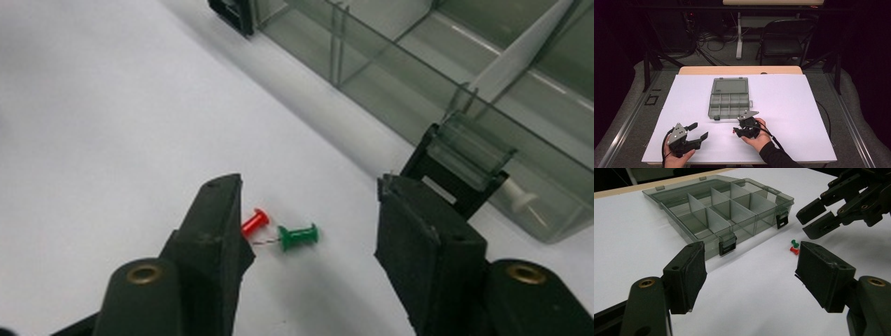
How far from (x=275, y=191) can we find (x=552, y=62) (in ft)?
0.388

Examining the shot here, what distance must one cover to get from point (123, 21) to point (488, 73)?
16.2 cm

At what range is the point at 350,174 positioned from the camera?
151 millimetres

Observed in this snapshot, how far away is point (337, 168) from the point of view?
15.2 centimetres

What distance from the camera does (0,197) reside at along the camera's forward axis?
0.149 m

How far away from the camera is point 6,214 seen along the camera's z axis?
0.478 feet

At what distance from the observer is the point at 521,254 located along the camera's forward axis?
0.135m

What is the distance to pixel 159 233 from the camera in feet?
0.462

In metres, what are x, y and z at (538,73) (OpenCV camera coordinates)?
(0.097, -0.038, 0.168)

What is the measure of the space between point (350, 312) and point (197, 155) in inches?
3.16

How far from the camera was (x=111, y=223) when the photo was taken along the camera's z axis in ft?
0.470

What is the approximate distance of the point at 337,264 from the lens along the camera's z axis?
0.443 feet

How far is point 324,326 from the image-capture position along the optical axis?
0.412ft

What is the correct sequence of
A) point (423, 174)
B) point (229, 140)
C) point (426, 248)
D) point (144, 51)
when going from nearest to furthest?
point (426, 248)
point (423, 174)
point (229, 140)
point (144, 51)

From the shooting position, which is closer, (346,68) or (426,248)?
(426,248)

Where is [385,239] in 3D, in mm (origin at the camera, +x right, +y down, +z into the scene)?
(19, 16, 89)

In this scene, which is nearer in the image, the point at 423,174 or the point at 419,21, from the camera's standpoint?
the point at 423,174

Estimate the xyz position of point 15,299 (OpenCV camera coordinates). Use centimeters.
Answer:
(-9.5, 4.5, 13.0)

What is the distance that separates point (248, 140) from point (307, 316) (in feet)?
0.227

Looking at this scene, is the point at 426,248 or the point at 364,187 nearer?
the point at 426,248

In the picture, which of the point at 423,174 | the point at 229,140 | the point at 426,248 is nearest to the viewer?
the point at 426,248

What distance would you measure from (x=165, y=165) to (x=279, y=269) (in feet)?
0.198

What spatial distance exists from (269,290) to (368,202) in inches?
1.82
